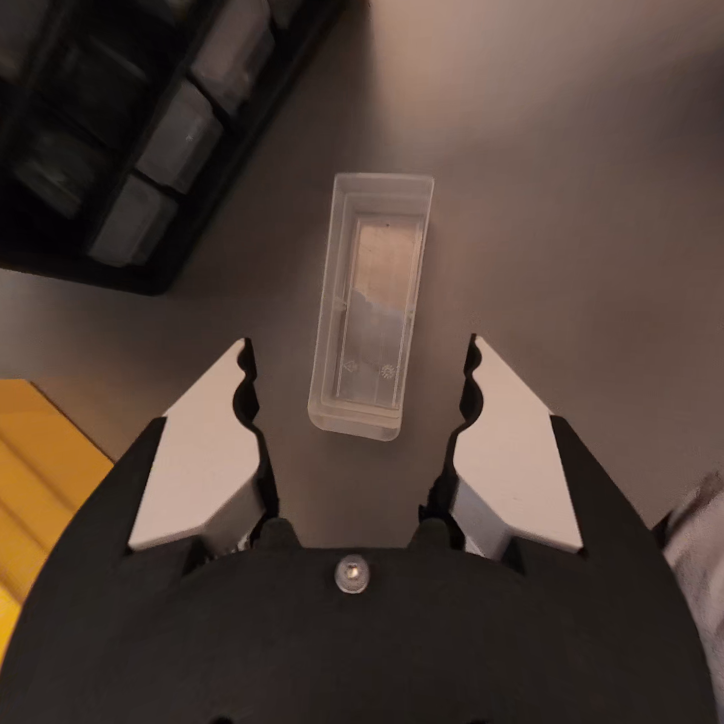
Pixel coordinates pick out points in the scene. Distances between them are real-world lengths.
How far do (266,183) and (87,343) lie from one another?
20.3 centimetres

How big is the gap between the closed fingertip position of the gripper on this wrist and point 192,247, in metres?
0.163

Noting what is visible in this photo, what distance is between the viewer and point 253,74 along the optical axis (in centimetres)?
19.5

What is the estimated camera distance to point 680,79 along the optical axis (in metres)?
0.172

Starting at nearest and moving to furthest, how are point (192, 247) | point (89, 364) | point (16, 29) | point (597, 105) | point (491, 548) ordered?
point (491, 548) → point (16, 29) → point (597, 105) → point (192, 247) → point (89, 364)

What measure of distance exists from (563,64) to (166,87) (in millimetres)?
228

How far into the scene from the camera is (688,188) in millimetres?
173

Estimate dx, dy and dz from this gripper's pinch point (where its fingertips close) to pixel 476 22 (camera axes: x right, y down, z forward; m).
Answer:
(0.073, -0.199, 0.038)

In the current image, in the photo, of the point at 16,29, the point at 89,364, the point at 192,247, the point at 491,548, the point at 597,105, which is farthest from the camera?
the point at 89,364

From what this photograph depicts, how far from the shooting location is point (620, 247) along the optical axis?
18.1cm

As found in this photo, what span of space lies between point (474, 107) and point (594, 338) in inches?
6.45

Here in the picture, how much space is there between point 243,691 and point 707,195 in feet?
0.932

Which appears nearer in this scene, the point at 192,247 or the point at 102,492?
the point at 102,492

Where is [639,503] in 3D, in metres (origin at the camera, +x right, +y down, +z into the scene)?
(0.170, 0.086, 0.186)

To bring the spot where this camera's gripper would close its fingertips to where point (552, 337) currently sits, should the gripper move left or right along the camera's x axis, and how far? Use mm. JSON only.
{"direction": "right", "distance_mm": 120}

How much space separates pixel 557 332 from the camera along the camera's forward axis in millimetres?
190

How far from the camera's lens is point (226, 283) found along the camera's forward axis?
231 mm

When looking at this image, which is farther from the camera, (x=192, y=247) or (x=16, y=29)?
(x=192, y=247)

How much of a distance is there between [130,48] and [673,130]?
29.1 centimetres

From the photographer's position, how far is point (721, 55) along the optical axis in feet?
0.550

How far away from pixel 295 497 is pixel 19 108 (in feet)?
0.814

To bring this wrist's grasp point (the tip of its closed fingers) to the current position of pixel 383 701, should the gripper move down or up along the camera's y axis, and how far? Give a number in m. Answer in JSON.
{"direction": "down", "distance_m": 0.057}

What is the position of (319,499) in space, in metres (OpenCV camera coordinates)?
(-0.031, 0.102, 0.225)

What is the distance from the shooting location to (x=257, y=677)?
0.040m

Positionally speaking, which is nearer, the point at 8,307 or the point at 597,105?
the point at 597,105

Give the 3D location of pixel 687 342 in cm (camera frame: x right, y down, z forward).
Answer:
(19.0, -1.1, 17.7)

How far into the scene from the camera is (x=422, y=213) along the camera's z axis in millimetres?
199
